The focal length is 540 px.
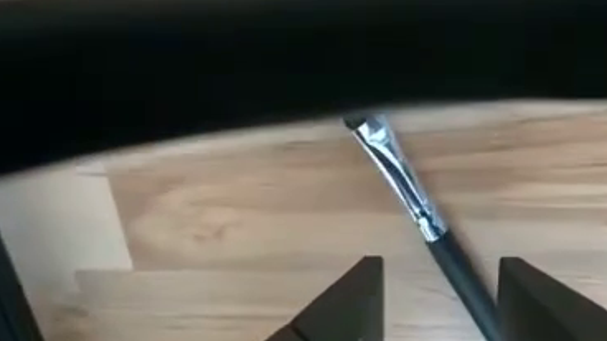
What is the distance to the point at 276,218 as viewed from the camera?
128 mm

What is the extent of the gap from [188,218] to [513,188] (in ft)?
0.248

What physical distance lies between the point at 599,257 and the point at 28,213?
0.446ft

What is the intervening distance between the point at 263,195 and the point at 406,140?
0.117 ft

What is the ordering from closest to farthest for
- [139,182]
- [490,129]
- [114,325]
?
[490,129]
[139,182]
[114,325]

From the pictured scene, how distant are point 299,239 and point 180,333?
1.83 inches

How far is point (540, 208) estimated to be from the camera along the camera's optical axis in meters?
0.114

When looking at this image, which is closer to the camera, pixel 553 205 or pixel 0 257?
pixel 553 205

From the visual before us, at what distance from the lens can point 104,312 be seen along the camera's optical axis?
0.489ft

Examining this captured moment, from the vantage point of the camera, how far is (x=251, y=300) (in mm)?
140

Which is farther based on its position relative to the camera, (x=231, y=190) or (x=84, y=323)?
(x=84, y=323)

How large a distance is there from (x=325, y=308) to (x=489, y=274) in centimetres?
6.0

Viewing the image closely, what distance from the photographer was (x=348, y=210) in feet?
0.403

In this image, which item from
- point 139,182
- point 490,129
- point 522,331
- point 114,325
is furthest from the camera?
point 114,325

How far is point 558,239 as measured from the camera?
4.60 inches

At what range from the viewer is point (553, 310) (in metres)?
0.074

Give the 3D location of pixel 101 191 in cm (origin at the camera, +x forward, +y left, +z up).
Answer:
(13.1, 4.5, -0.5)

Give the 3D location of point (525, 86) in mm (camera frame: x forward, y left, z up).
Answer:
(99, -43, 16)

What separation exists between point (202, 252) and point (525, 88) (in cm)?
8.5

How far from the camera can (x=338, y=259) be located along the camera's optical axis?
0.424 feet

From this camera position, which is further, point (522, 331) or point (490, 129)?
point (490, 129)

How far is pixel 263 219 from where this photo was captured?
128 mm

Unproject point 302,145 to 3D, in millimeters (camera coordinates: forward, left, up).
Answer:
(117, 0, 5)
